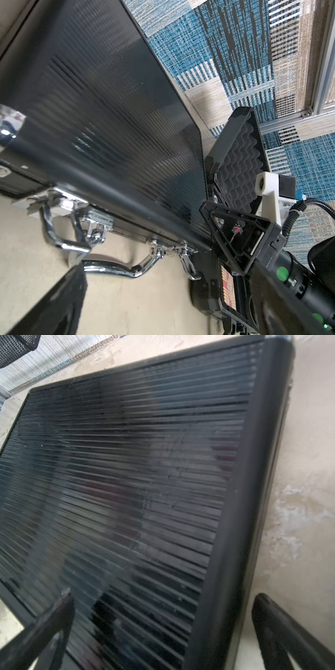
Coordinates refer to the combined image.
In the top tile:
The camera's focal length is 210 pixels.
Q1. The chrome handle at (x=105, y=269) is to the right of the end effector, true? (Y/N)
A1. N.

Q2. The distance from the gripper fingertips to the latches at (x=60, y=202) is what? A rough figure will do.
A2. 7 centimetres.

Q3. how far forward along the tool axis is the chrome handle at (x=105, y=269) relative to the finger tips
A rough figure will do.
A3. 6 centimetres.

